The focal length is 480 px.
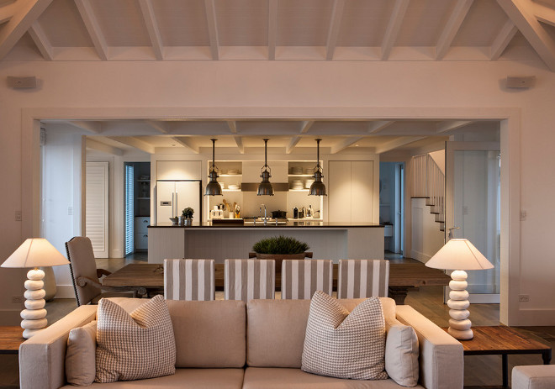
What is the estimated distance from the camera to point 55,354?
2.52 metres

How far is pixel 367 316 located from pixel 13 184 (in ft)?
14.0

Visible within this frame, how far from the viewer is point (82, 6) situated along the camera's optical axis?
14.7ft

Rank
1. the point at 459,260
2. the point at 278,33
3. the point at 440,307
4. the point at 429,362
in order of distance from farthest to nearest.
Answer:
the point at 440,307 > the point at 278,33 > the point at 459,260 > the point at 429,362

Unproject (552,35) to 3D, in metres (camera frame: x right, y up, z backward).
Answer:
(2.84, 1.64, -4.91)

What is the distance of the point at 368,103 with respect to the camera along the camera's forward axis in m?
5.23

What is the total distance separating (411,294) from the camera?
706 centimetres

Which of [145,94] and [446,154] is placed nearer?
[145,94]

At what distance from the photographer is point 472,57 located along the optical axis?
5219 mm

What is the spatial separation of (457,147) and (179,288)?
14.2ft

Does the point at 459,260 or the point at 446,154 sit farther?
the point at 446,154

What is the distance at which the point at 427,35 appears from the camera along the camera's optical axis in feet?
16.5

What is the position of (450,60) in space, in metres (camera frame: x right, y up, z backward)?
(1.90, 1.47, -5.23)

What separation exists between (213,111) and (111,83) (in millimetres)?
1151

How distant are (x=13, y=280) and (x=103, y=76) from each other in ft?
8.02

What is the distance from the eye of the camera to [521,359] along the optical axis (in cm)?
425

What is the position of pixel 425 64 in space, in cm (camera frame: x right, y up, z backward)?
(163, 143, -523)

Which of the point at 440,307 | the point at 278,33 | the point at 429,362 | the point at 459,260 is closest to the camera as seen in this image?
the point at 429,362

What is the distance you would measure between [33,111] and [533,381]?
16.9ft

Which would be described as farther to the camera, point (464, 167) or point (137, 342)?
point (464, 167)

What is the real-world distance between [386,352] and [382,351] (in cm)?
2

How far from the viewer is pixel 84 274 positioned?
4.67m

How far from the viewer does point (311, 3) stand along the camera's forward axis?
4.57 meters
